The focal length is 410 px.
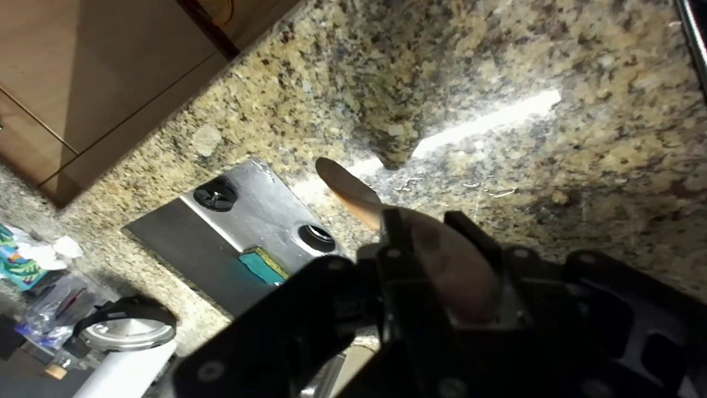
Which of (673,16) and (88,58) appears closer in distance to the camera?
(673,16)

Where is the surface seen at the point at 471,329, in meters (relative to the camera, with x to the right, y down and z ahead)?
(0.028, 0.031, 0.097)

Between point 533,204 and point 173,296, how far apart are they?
0.827 m

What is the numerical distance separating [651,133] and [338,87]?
0.250 metres

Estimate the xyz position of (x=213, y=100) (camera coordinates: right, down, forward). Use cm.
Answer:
(-15.7, -10.9, 44.6)

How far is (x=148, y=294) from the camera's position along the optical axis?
3.214 ft

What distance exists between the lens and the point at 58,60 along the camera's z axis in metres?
1.045

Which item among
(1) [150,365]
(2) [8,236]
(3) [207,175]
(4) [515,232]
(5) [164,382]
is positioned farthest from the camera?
(5) [164,382]

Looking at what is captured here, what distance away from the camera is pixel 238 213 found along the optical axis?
0.859 metres

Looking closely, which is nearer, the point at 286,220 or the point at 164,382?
the point at 286,220

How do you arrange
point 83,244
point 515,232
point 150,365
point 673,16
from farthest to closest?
point 150,365
point 83,244
point 515,232
point 673,16

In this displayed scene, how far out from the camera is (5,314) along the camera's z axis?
4.210 feet

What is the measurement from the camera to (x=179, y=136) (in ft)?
1.675

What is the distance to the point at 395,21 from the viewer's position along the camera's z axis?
31.3cm

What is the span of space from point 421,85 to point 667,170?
0.647 feet

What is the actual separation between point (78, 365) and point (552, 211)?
1561 millimetres

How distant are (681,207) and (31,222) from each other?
121.6 cm

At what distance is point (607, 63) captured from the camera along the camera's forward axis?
27.5cm

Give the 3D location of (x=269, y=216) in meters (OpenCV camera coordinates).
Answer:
(-0.178, 0.035, 0.831)

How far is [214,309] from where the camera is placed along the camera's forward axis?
0.897m

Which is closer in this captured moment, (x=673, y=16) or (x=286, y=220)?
(x=673, y=16)

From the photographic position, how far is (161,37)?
125.5cm

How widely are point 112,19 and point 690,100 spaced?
1340 millimetres
